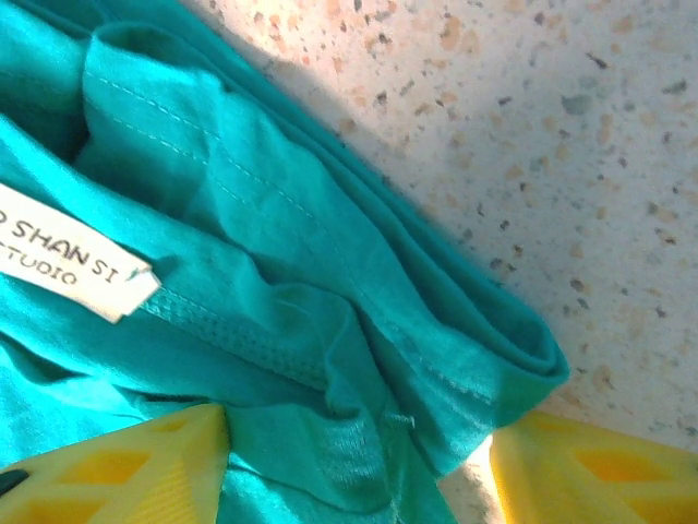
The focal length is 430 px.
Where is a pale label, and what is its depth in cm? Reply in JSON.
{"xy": [71, 258], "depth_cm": 8.8}
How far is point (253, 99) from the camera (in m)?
0.085
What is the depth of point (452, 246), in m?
0.086
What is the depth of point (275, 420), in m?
0.090
